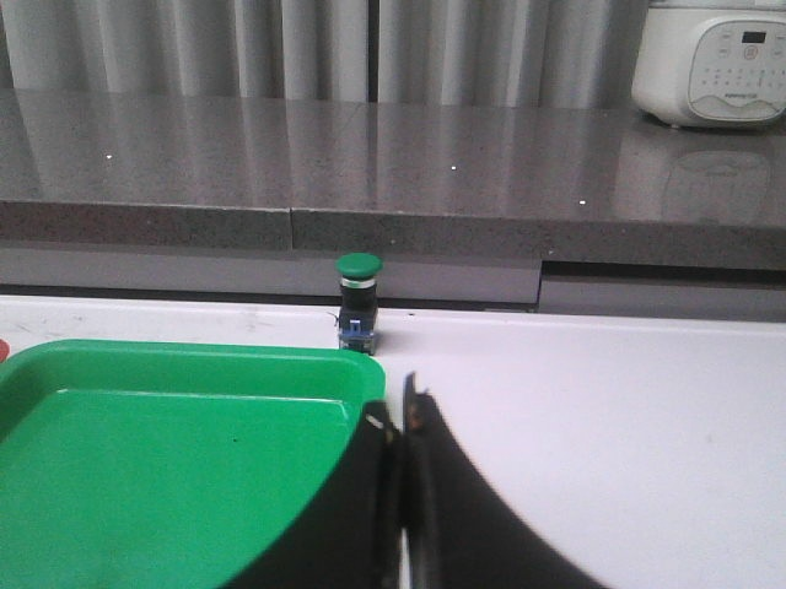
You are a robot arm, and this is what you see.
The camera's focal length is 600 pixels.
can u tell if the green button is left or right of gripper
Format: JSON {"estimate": "left"}
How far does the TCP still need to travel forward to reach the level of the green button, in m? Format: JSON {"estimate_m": 0.341}
